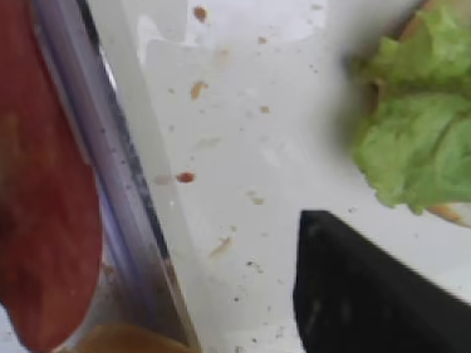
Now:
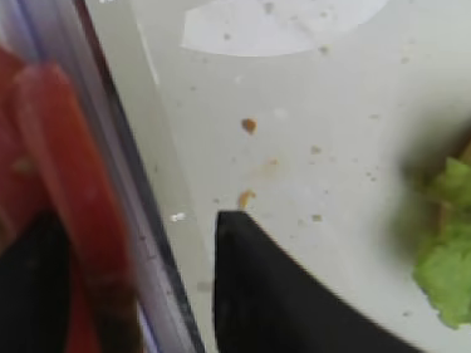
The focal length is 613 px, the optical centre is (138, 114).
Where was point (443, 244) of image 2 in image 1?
[378, 123]
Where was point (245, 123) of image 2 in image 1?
[196, 11]
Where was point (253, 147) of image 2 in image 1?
[204, 37]
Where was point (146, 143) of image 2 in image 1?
[103, 29]
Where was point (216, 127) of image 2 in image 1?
[169, 14]
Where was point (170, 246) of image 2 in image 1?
[127, 136]
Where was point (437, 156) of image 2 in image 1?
[374, 43]
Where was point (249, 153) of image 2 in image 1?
[200, 42]
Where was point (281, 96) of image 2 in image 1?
out of view
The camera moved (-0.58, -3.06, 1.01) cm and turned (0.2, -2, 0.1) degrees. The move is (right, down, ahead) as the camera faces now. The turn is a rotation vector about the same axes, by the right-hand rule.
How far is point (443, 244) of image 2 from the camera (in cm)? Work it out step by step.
Match in image 1: (378, 123)
Lens distortion: small
With the camera's turn undone = (378, 123) rotated by (-0.2, 2, -0.1) degrees = (403, 125)
Disparity in y = 125 - 244 = -119 px
Pixels from centre = 125 - 114 = 11 px
Depth = (focal length * move down - pixels from centre * move ahead) / disparity = (613 * (-3.06) - 11 * 1.01) / (-119) = (-1875.78 - 11.11) / (-119) = -1886.89 / (-119) = 15.9 cm
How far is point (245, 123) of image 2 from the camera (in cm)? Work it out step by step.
Match in image 1: (196, 11)
Lens distortion: small
With the camera's turn undone = (196, 11) rotated by (-0.2, 2, -0.1) degrees = (217, 13)
Disparity in y = 13 - 123 = -110 px
Pixels from centre = 13 - 114 = -101 px
Depth = (focal length * move down - pixels from centre * move ahead) / disparity = (613 * (-3.06) - (-101) * 1.01) / (-110) = (-1875.78 - (-102.01)) / (-110) = -1773.77 / (-110) = 16.1 cm
